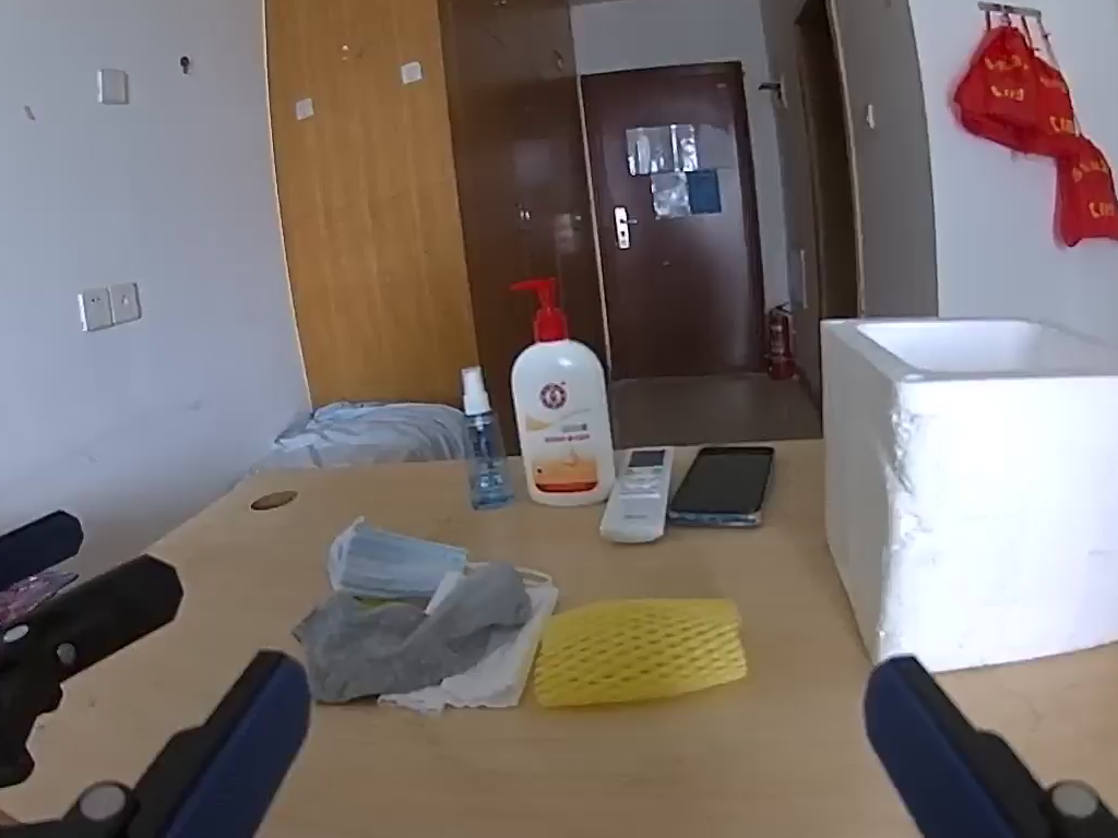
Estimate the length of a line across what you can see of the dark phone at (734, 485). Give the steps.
Physical span ≈ 7.6 cm
Edge pixels: (680, 483), (767, 487)
Apparent span = √((767 − 680)² + (487 − 483)²) = 87 px
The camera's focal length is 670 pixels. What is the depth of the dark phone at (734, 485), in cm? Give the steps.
Depth = focal length × physical span / apparent span = 670 × 7.6 / 87 = 58.5 cm
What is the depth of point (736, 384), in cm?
401.8
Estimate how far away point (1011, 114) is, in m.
1.209
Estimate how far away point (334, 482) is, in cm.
73.4
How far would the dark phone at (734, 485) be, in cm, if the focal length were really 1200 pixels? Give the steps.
Depth = focal length × physical span / apparent span = 1200 × 7.6 / 87 = 104.8 cm
